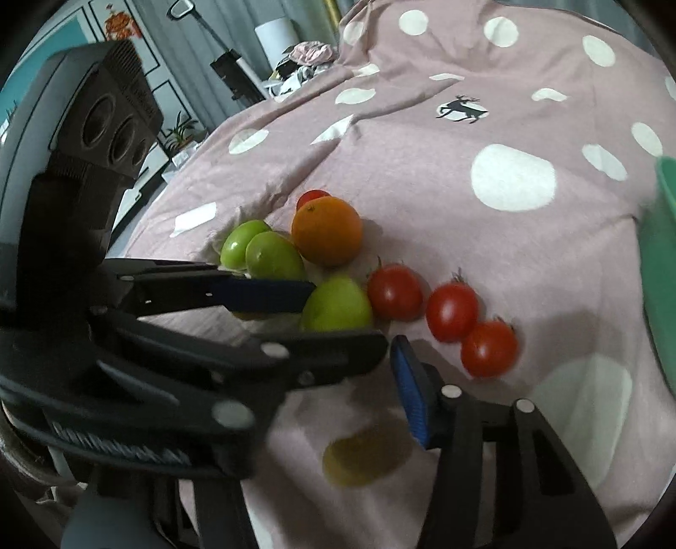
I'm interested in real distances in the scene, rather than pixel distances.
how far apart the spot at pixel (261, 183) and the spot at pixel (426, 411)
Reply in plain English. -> The spot at pixel (261, 183) and the spot at pixel (426, 411) are 27.1 cm apart.
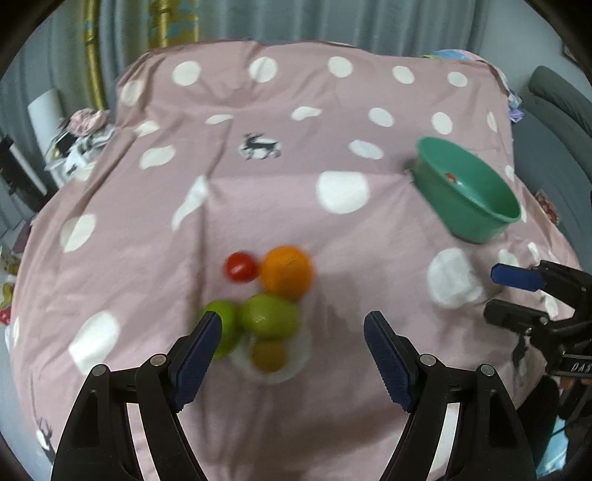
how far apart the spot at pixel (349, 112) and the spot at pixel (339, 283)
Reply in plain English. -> The spot at pixel (349, 112) and the spot at pixel (339, 283) are 45.5 cm apart.
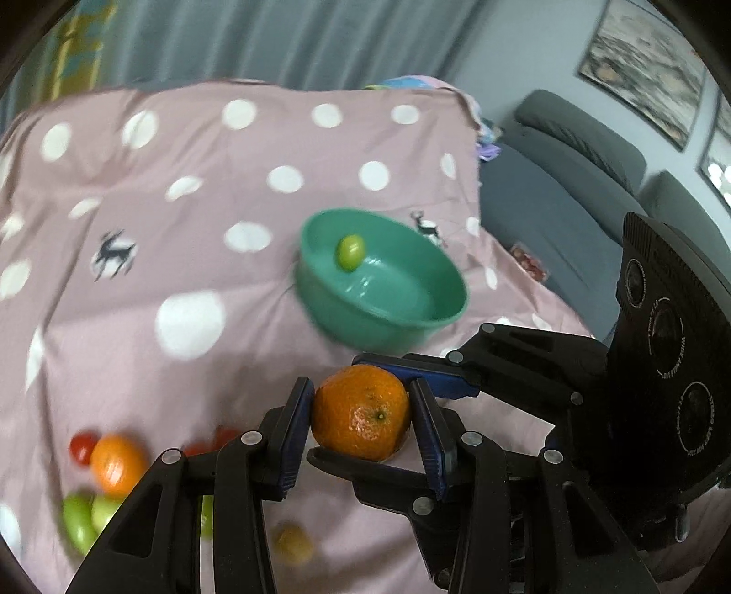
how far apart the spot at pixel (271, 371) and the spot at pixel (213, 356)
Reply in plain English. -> The spot at pixel (271, 371) and the spot at pixel (213, 356) are 5.5 cm apart.
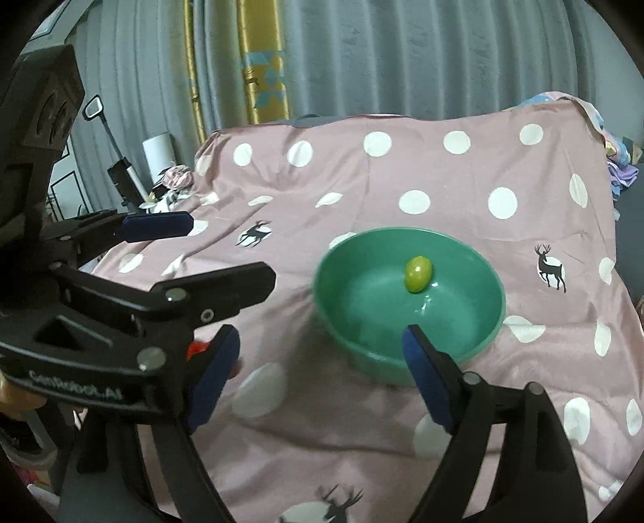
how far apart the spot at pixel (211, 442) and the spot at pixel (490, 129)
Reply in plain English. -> The spot at pixel (211, 442) and the spot at pixel (490, 129) are 72.5 cm apart.
